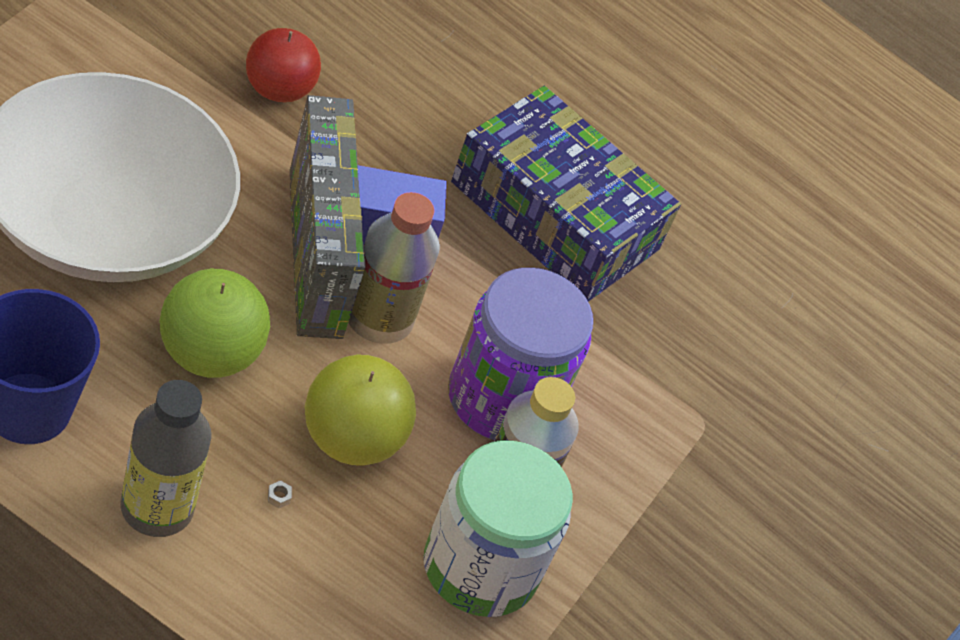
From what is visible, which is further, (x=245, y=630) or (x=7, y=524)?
(x=7, y=524)

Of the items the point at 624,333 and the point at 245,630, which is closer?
the point at 245,630

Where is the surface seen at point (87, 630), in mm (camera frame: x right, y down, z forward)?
(-426, 337, 2223)

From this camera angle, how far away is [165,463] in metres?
1.366

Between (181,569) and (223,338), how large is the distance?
0.170 metres

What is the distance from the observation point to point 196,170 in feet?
5.306

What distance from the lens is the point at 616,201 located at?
1.651 meters

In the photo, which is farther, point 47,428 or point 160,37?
point 160,37

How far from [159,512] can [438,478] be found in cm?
22.0

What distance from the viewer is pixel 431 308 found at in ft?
5.313

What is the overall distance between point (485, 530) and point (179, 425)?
0.710 ft

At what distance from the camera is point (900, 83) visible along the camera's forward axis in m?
1.912

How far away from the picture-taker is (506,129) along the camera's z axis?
1.671 meters

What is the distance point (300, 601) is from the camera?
4.706 ft

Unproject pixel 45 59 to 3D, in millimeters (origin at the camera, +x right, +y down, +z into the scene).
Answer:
(-357, -214, 1683)

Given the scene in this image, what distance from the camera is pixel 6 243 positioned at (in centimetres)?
156.2

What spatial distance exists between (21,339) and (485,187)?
1.354 ft
